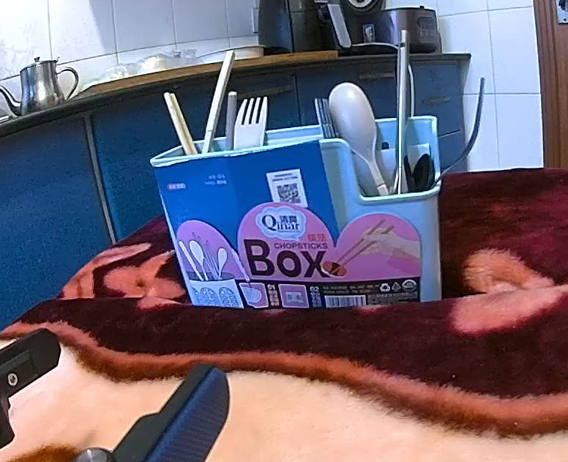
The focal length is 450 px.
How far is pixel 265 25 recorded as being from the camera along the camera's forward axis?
49.58 inches

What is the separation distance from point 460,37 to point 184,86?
42.23 inches

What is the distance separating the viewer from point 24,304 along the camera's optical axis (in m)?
0.649

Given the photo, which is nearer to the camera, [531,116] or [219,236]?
[219,236]

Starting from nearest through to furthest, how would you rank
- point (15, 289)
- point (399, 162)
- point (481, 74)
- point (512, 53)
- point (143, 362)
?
1. point (143, 362)
2. point (399, 162)
3. point (15, 289)
4. point (512, 53)
5. point (481, 74)

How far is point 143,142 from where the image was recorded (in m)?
0.759

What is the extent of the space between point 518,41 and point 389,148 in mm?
1281

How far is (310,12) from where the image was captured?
1.179 m

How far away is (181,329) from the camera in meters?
0.293

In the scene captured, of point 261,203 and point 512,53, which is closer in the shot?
point 261,203

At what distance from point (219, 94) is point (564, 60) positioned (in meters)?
1.244

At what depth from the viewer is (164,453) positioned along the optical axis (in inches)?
3.12

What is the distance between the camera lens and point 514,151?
4.513ft

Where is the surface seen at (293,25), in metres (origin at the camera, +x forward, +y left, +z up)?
(1.172, 0.000, 0.573)

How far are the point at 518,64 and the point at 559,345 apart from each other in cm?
138.3

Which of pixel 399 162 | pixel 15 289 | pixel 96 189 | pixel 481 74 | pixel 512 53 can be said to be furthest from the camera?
pixel 481 74

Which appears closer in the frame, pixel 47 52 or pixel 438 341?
pixel 438 341

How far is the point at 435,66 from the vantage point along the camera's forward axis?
130.3 cm

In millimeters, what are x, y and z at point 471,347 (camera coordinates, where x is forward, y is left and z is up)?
(207, -93, -60)

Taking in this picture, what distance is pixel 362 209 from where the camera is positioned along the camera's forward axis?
0.257m

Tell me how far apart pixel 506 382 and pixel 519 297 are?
77mm

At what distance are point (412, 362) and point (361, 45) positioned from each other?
123.7 cm

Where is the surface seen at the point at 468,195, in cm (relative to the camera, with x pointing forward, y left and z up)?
(44.7, -19.5, 3.9)
